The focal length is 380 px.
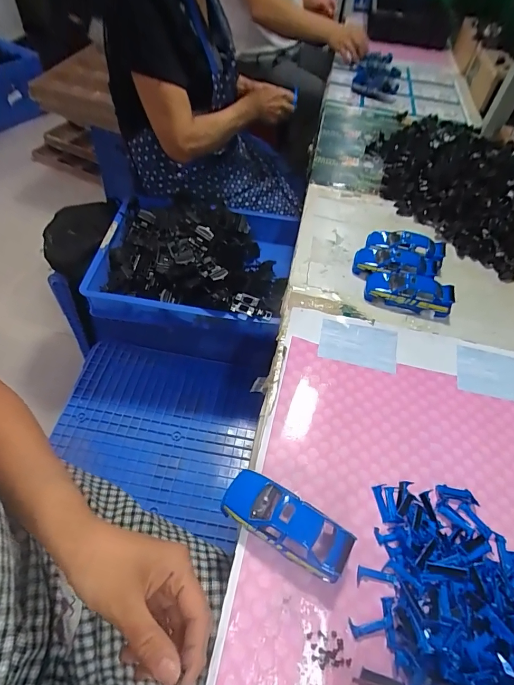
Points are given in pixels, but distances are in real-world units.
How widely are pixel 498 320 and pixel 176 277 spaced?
610mm

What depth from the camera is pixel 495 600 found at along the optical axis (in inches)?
13.55

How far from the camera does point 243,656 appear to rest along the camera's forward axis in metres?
0.33

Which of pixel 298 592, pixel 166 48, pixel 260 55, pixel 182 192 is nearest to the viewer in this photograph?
pixel 298 592

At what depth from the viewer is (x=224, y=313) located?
808 mm

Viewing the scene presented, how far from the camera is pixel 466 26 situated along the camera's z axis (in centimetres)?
118.8

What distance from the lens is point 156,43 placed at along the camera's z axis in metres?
0.81

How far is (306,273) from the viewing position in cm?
62.6

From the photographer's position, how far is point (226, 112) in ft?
3.01

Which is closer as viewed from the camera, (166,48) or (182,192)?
(166,48)

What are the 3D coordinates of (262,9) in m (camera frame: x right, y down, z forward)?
(0.018, -1.227, 1.409)

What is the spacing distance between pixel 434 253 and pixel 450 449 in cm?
33.5

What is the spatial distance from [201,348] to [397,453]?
70.4 cm

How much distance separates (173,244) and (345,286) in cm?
43.7

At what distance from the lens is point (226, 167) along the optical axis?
105.5cm

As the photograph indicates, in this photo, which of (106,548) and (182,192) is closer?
(106,548)

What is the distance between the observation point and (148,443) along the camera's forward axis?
0.91 m

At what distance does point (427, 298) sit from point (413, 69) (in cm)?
102.3

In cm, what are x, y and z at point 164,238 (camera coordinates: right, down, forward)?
(-21.3, -24.0, 88.5)

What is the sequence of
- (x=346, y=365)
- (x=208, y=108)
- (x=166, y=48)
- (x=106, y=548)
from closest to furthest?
(x=106, y=548), (x=346, y=365), (x=166, y=48), (x=208, y=108)

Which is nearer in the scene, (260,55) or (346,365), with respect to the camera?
(346,365)

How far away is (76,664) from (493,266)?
2.614 ft

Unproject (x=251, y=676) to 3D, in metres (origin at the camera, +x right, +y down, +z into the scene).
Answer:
(-0.004, 0.277, 0.316)
